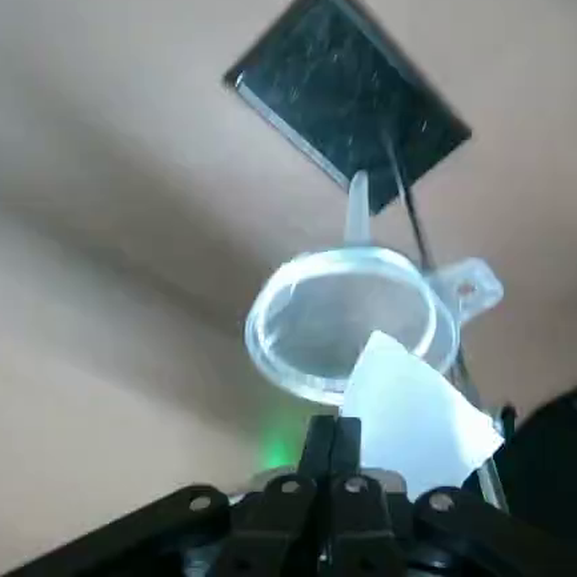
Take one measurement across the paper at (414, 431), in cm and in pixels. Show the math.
Real size: about 5.0 cm
Endpoints: (350, 378), (467, 475)
Size in pixels = sqrt((467 - 350)^2 + (475 - 378)^2) = 152 px
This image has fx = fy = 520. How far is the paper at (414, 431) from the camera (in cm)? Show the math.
Distance = focal length * real size / size in pixels = 520 * 5.0 / 152 = 17.1 cm
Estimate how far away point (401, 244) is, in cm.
59.1
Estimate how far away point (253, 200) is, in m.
0.537
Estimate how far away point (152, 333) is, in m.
0.626
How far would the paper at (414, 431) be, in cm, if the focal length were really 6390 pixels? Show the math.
Distance = focal length * real size / size in pixels = 6390 * 5.0 / 152 = 210.2 cm
